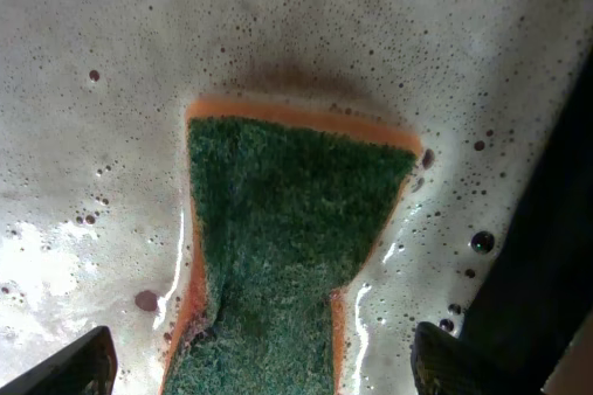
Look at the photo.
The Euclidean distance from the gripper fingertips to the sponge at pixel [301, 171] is 4.6 cm.
